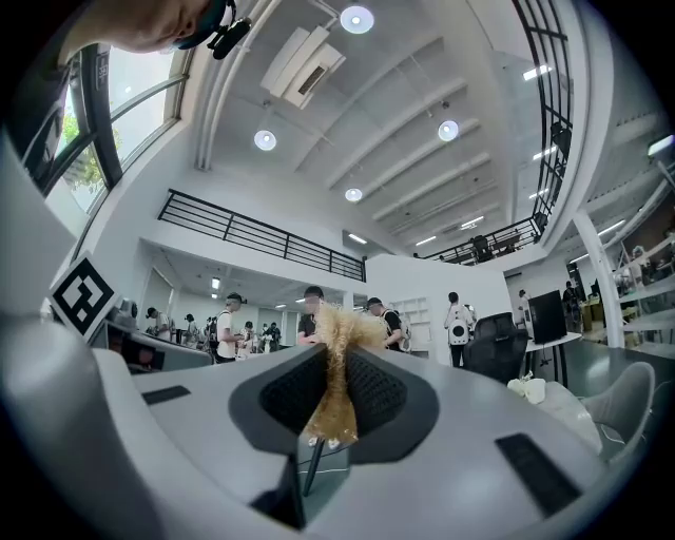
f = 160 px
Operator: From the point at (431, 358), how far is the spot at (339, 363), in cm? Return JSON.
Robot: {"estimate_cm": 431}
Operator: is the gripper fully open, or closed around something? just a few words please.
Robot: closed around something
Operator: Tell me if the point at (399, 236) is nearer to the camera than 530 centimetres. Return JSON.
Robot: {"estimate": false}
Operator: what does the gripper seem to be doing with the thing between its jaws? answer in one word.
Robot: holding
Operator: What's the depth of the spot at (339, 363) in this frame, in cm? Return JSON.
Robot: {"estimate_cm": 10}
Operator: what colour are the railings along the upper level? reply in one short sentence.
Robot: the railings are black.
